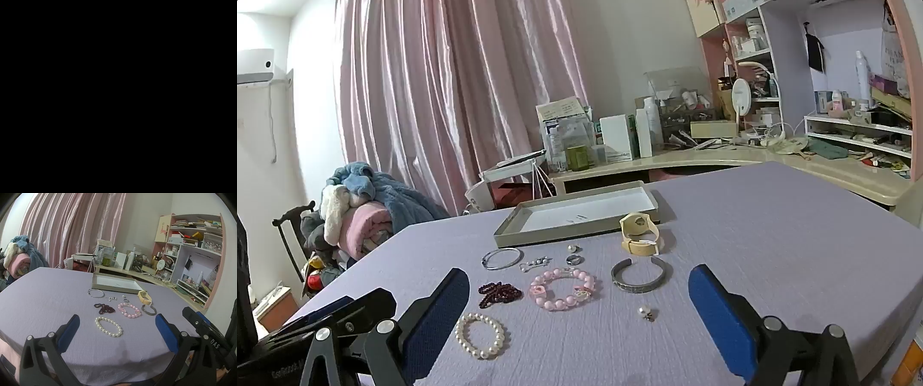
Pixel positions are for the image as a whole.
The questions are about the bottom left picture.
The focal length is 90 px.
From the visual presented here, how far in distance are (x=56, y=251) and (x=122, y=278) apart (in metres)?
1.03

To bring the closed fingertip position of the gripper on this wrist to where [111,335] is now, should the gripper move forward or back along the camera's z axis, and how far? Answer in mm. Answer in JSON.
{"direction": "forward", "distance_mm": 78}

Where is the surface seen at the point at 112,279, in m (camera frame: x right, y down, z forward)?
(-0.035, -0.070, 0.601)

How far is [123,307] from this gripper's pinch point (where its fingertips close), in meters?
0.21

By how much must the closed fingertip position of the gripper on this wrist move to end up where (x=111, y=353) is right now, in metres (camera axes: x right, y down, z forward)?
(-0.014, 0.103, 0.034)

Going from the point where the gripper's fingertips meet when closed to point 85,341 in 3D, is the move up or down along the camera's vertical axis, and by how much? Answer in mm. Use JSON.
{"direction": "down", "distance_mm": 82}

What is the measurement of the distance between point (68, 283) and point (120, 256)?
2.513ft

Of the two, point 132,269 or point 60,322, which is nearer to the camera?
point 60,322

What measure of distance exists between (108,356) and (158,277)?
46.64 inches

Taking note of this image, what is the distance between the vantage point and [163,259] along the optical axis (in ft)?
3.81

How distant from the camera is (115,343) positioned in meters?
0.19

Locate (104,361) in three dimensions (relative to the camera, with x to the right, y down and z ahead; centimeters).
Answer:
(-2.8, 14.4, 14.1)

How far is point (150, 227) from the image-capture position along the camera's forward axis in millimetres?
1219

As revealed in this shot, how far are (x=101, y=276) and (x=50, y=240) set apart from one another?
1042 mm

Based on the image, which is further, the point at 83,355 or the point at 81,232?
the point at 81,232

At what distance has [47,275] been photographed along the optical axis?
0.42m

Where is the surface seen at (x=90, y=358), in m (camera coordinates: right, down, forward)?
(-0.055, 0.138, 0.139)

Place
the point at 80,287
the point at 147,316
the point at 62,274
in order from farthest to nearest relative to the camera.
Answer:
the point at 62,274 → the point at 80,287 → the point at 147,316

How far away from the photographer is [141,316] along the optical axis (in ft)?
1.03

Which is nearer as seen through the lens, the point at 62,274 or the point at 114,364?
the point at 114,364

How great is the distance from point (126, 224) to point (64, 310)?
54.97 inches

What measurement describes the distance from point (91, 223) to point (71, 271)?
0.85m

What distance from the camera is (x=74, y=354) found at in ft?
0.45

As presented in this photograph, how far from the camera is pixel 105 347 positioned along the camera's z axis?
174 millimetres

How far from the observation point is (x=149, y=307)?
390 mm

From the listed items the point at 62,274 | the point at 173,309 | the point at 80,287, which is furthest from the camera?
the point at 62,274

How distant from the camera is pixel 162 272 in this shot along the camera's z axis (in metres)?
1.24
